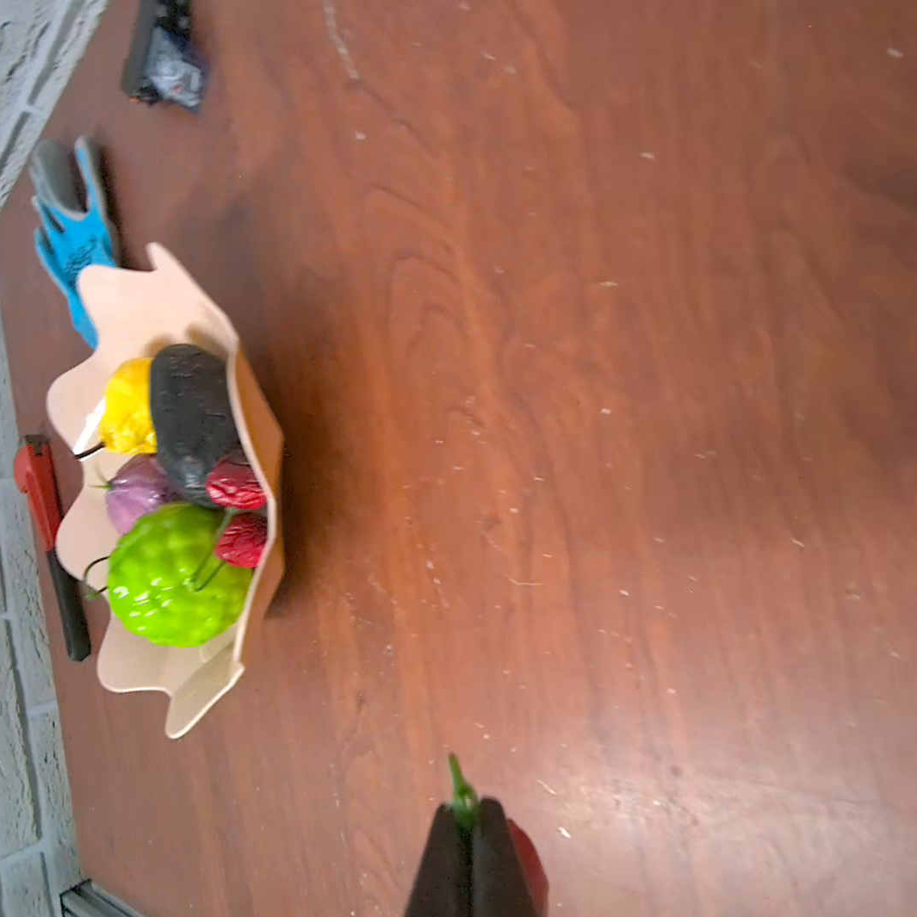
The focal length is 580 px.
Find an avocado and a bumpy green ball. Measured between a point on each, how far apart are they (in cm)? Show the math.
Avocado: at (194, 424), depth ≈ 30.6 cm
Bumpy green ball: at (176, 593), depth ≈ 30.6 cm
Difference across the image ≈ 8.3 cm
Depth difference = 30.6 - 30.6 = 0.0 cm
Distance = sqrt(difference across the image^2 + depth difference^2) = sqrt(8.3^2 + 0.0^2) = 8.3 cm
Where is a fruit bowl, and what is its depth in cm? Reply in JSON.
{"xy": [153, 310], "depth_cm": 35.0}
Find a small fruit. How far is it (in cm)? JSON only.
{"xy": [125, 424], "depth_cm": 34.1}
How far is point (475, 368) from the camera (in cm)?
25.6
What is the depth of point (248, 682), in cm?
39.7
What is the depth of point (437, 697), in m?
0.29
